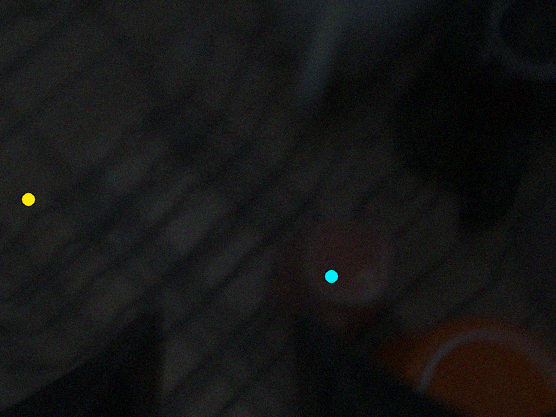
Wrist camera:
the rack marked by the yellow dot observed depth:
373 millimetres
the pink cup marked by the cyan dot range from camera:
258 millimetres
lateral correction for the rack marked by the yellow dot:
left by 138 millimetres
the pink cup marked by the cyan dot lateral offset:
right by 50 millimetres
